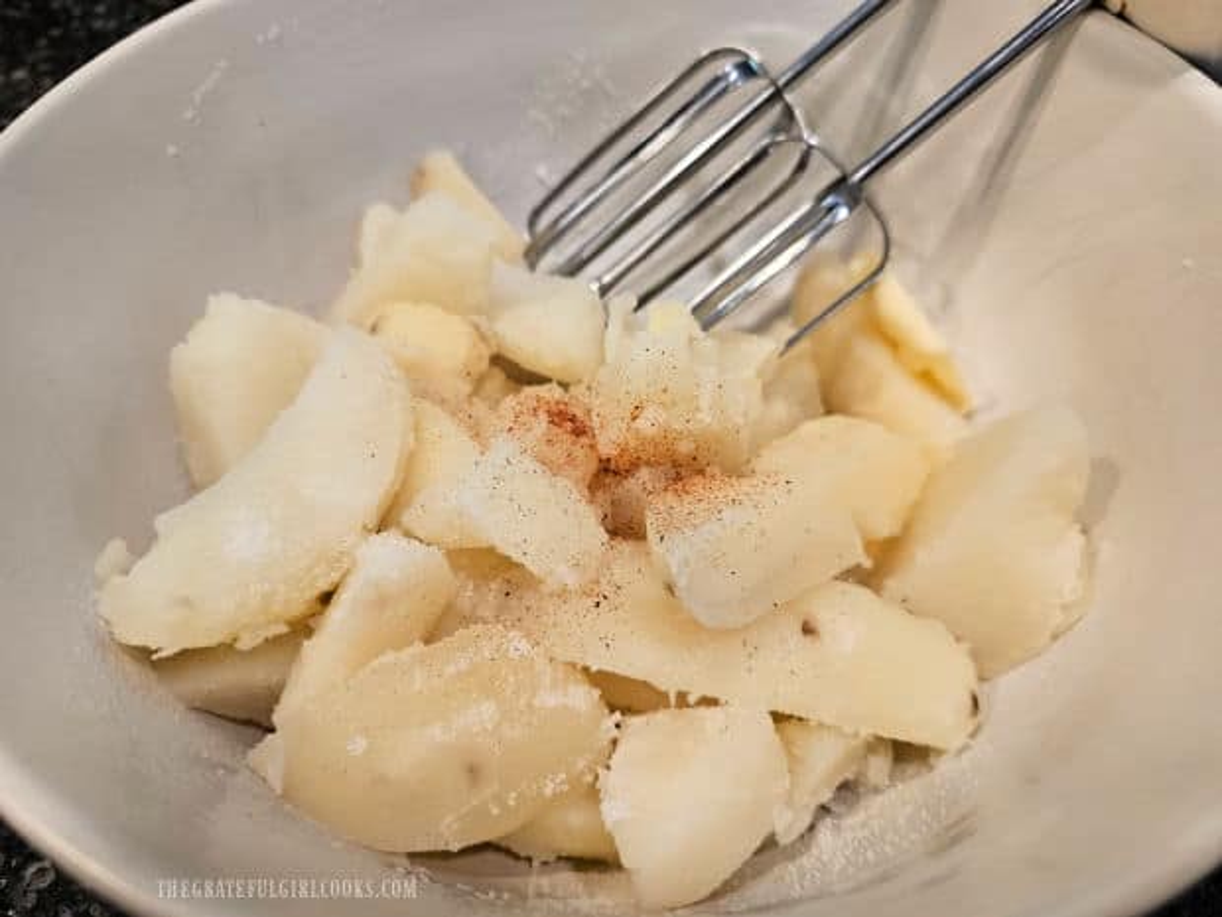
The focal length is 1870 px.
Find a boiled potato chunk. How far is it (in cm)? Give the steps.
Pixel: (759, 657)
Edges: (472, 602), (972, 693)
Apparent size = sqrt((972 - 472)**2 + (693 - 602)**2) = 508 px
Real size ~ 9.0 cm
Depth = focal length * real size / apparent size = 1870 * 9.0 / 508 = 33.1 cm
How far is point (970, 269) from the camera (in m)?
0.41
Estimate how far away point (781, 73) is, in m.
0.42
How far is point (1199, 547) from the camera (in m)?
0.34
